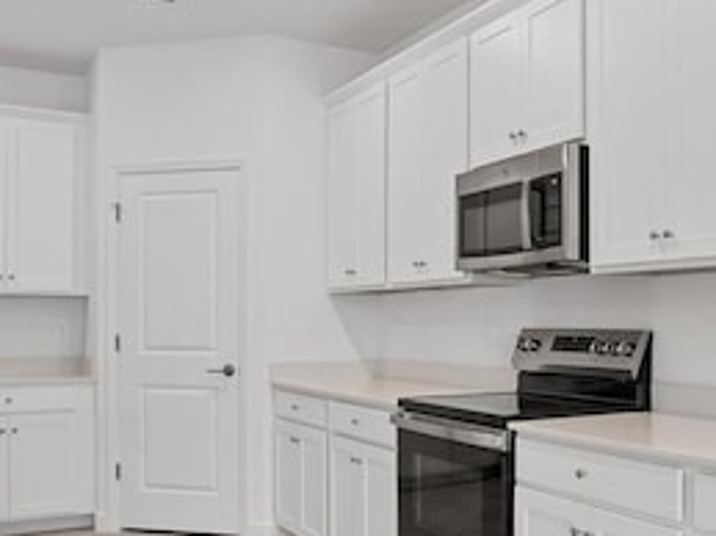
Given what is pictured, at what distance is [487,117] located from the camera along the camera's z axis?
341cm

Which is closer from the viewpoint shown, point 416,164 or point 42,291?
point 416,164

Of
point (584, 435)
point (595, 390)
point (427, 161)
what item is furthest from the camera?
point (427, 161)

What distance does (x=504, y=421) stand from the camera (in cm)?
269

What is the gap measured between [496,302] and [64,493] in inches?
105

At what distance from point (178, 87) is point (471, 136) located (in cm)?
208

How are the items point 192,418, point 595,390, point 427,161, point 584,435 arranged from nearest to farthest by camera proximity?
point 584,435
point 595,390
point 427,161
point 192,418

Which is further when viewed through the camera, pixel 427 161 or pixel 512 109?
pixel 427 161

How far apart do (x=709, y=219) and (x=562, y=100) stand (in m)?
0.82

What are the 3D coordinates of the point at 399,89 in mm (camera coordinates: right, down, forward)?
(209, -799, 4110)

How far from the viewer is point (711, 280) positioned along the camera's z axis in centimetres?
267

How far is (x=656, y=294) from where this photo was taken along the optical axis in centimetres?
291

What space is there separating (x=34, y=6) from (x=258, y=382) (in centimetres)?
207

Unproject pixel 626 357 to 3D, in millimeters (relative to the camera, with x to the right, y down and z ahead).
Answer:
(928, 309, 2937)

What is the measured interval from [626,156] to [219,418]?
2864 millimetres

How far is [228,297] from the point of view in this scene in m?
4.83

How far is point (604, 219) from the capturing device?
108 inches

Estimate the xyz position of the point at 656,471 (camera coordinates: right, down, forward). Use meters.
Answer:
(0.74, 0.50, 2.06)

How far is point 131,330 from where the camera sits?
4993 mm

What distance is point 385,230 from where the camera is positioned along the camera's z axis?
4.20 meters

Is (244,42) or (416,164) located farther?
(244,42)

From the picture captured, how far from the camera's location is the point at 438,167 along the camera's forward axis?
3752mm

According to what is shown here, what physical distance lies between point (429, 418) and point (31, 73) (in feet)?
12.2
